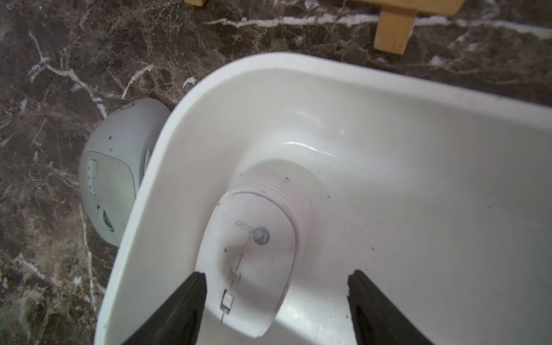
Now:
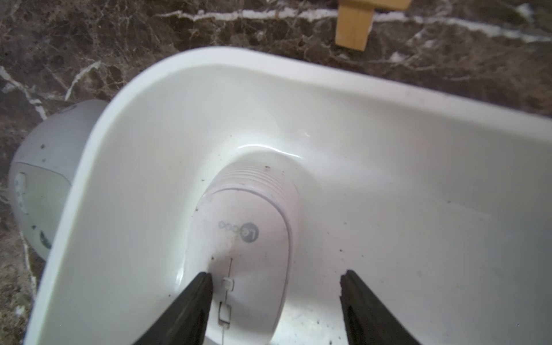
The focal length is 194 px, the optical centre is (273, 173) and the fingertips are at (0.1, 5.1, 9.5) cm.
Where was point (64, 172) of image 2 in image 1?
[127, 160]
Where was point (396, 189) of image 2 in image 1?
[433, 192]
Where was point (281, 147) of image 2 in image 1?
[316, 145]
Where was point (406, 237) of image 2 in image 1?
[440, 239]
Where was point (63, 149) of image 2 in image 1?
[126, 140]
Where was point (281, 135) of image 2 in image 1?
[318, 135]
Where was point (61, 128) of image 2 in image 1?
[124, 123]
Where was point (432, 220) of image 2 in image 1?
[470, 224]
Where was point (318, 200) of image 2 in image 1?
[349, 198]
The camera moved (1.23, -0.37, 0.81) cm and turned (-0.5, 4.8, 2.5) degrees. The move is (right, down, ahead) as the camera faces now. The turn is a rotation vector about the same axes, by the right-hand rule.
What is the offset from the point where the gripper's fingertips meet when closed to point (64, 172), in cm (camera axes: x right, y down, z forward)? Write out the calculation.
Same point in image 1: (127, 160)
Lens distortion: small
With the camera's turn undone = (127, 160) rotated by (0.5, -4.8, -2.5) degrees = (99, 165)
Parallax in x = 99 - 64 = 35 px
Pixels from centre = 99 - 273 = -174 px
Depth = (focal length * move right - pixels from centre * move ahead) / parallax = (194 * 1.23 - (-174) * 0.81) / 35 = (238.62 - (-140.94)) / 35 = 379.56 / 35 = 10.8 cm
Right of the camera = (x - centre x) * depth / focal length = (64 - 273) * 10.8 / 194 = -11.6 cm
Down from the camera = (y - centre y) * depth / focal length = (172 - 173) * 10.8 / 194 = -0.1 cm
Offset = (right, down, depth) - fingertips = (-11.6, -0.1, 10.8) - (0.1, 5.1, 9.5) = (-11.7, -5.2, 1.3) cm
Between the fingers? no
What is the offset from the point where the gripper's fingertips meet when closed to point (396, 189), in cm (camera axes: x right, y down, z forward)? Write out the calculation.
Same point in image 1: (433, 192)
Lens distortion: small
With the camera's turn undone = (433, 192) rotated by (0.5, -4.8, -2.5) degrees = (408, 183)
Parallax in x = 408 - 396 = 12 px
Pixels from centre = 408 - 273 = 135 px
Depth = (focal length * move right - pixels from centre * move ahead) / parallax = (194 * 1.23 - 135 * 0.81) / 12 = (238.62 - 109.35) / 12 = 129.27 / 12 = 10.8 cm
Right of the camera = (x - centre x) * depth / focal length = (396 - 273) * 10.8 / 194 = 6.8 cm
Down from the camera = (y - centre y) * depth / focal length = (189 - 173) * 10.8 / 194 = 0.9 cm
Offset = (right, down, depth) - fingertips = (6.8, 0.9, 10.8) - (0.1, 5.1, 9.5) = (6.7, -4.2, 1.3) cm
Between the fingers? no
